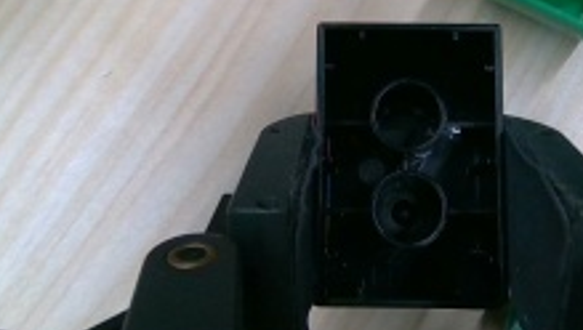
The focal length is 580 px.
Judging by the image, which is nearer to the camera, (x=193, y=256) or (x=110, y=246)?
(x=193, y=256)

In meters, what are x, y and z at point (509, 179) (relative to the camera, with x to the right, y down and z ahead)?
(0.036, 0.002, 0.091)

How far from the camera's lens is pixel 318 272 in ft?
0.313

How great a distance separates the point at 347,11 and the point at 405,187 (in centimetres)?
6.3

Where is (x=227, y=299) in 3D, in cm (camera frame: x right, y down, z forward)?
(-0.7, 1.5, 6.5)

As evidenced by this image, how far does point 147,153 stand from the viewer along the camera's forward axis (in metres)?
0.141

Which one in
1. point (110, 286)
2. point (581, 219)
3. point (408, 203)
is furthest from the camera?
point (110, 286)

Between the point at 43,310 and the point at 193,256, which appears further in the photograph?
the point at 43,310

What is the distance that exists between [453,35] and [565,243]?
1.55 inches

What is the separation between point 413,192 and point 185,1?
0.276ft

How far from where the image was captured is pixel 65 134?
144mm

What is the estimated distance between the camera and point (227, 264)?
0.071 metres

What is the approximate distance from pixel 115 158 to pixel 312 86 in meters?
0.050

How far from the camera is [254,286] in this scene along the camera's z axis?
0.259 feet

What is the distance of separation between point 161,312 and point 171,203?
7.5cm

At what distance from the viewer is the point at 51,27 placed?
15.0 centimetres

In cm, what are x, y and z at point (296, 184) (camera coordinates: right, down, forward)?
(0.1, 0.3, 8.4)

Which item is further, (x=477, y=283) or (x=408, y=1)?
(x=408, y=1)

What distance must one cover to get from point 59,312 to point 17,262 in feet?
0.052

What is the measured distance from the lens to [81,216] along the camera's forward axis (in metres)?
0.141

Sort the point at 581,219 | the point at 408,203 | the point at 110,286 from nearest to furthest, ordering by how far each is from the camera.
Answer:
the point at 581,219
the point at 408,203
the point at 110,286

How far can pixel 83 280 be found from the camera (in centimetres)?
13.8

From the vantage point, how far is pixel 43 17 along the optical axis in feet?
0.493
